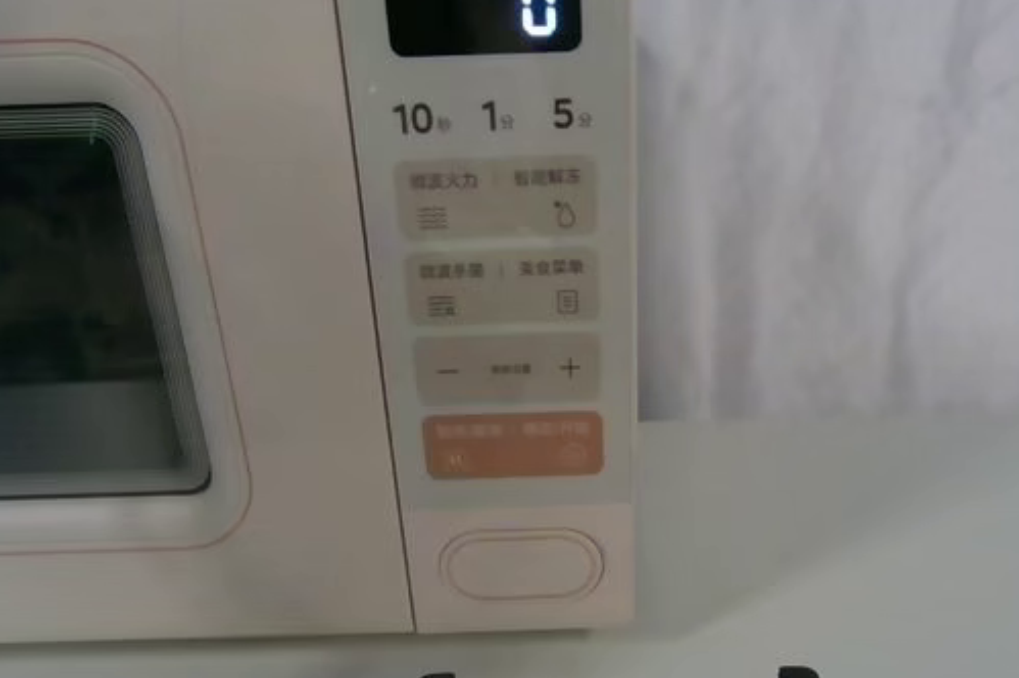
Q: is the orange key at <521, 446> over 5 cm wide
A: no
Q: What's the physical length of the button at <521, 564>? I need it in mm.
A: 56
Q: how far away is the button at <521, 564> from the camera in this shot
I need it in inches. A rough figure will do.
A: 11
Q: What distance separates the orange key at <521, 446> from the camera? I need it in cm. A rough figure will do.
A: 26
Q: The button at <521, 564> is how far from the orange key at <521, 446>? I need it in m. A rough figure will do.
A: 0.05
